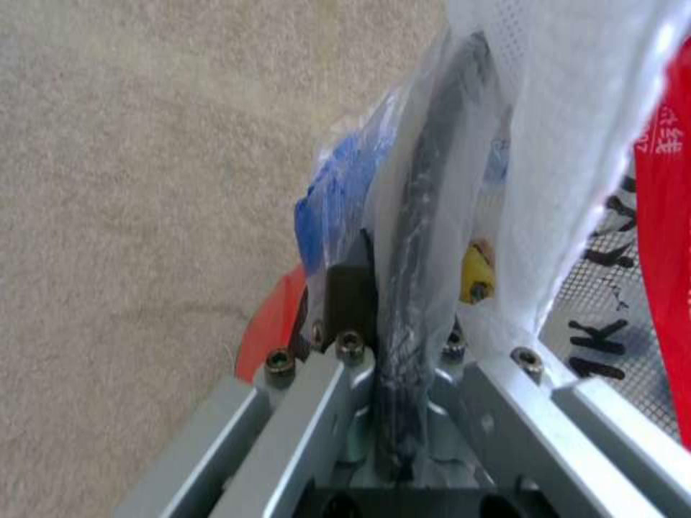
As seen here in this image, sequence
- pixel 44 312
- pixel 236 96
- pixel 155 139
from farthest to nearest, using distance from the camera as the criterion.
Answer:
pixel 236 96 > pixel 155 139 > pixel 44 312

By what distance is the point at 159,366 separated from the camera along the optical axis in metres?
0.33

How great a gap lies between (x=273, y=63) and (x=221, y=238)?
209 mm

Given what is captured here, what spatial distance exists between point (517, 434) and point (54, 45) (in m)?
0.47

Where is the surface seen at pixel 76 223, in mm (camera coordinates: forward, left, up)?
(322, 249, 24)

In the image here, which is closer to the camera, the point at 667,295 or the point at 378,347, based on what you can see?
the point at 378,347

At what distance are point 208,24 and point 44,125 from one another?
20.5 centimetres

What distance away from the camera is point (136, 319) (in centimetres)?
32.8

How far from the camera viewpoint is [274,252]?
1.353ft

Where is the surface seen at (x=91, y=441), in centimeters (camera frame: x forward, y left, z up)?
(29.1, 21.3, -11.5)

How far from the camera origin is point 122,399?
308 mm

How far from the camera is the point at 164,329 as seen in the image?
0.34 metres

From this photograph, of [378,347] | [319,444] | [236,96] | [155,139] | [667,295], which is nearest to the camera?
[319,444]

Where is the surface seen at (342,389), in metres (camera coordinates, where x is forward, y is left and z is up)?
(0.084, 0.001, -0.024)

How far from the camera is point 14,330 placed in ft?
0.92

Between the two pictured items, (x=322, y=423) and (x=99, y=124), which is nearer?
(x=322, y=423)

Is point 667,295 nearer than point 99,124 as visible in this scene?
Yes

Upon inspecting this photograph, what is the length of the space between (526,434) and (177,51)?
18.36 inches

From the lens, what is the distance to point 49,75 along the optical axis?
0.34m

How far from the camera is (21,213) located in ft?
0.99

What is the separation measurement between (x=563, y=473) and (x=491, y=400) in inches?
0.78

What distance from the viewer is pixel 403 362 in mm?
90

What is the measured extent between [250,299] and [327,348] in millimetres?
306
